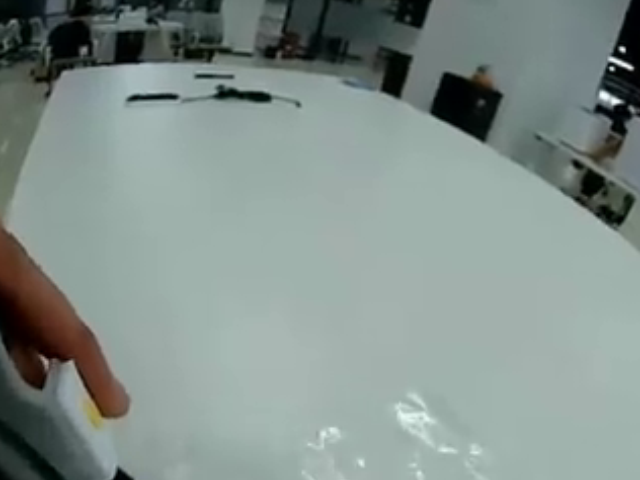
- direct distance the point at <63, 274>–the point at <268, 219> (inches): 9.2
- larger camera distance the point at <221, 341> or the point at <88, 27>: point at <88, 27>
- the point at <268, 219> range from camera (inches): 19.1
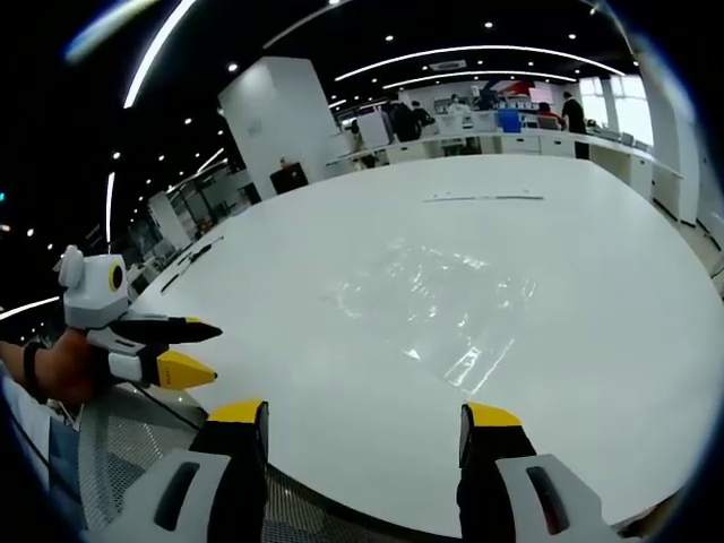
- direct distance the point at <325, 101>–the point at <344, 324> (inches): 129.1
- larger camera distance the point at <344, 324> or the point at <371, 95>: point at <371, 95>
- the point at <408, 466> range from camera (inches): 5.5
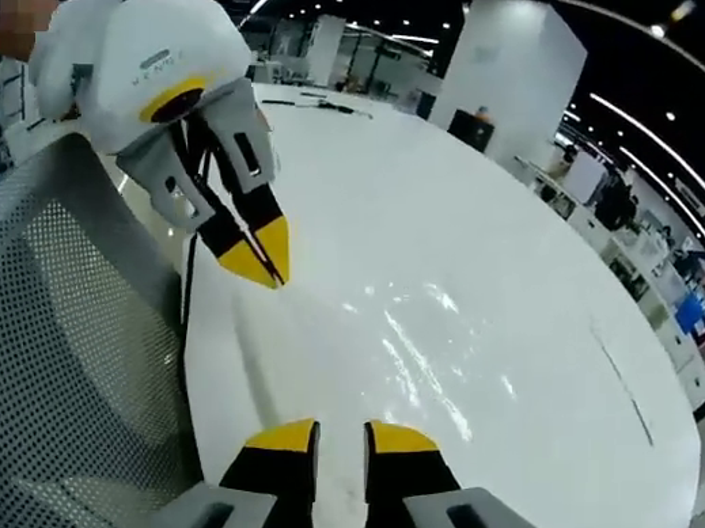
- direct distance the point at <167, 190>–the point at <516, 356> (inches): 13.9
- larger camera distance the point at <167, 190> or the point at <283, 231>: point at <283, 231>
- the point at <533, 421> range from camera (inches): 8.4
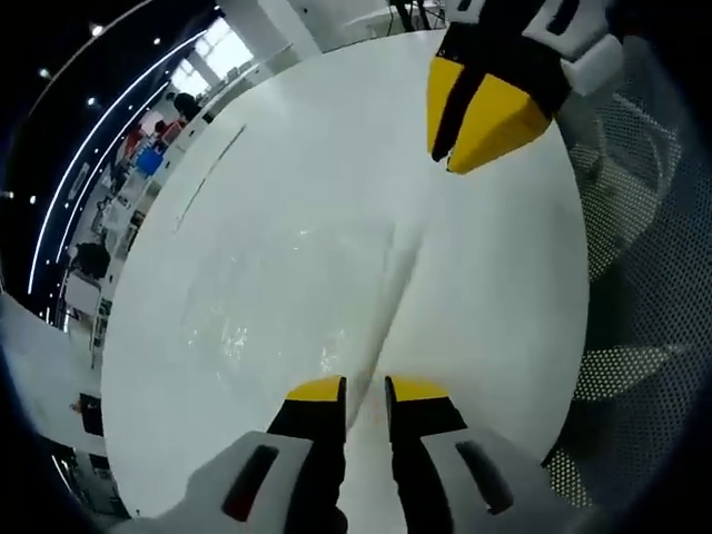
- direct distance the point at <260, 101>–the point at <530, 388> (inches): 32.1
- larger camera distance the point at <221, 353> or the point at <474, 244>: point at <221, 353>
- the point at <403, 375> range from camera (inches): 5.1
